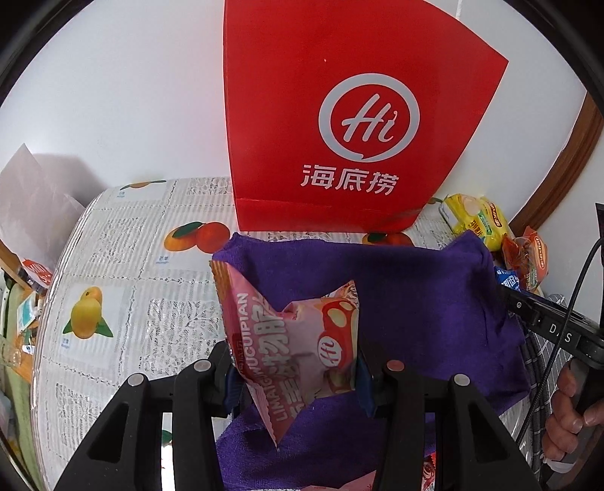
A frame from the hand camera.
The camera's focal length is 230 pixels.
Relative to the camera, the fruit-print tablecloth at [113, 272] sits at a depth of 20.8 cm.
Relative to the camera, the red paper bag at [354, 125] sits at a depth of 15.4 cm.
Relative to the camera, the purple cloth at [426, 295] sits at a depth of 23.9 cm.
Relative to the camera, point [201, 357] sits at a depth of 17.8 cm.
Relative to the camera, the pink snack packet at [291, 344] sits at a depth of 8.0 cm.
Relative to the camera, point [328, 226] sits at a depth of 26.9 cm.
